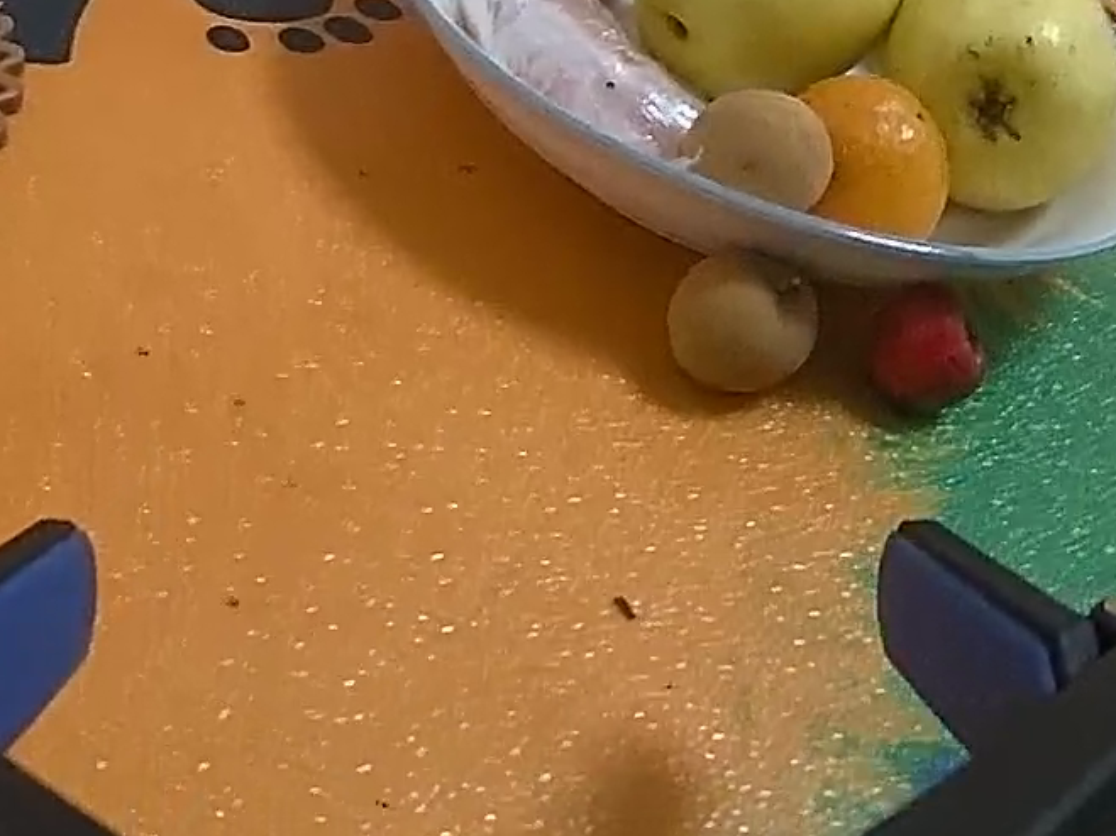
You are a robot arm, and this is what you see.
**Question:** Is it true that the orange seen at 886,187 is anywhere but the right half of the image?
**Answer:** No

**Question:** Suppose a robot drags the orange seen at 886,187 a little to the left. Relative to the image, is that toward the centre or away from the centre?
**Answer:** Toward the centre

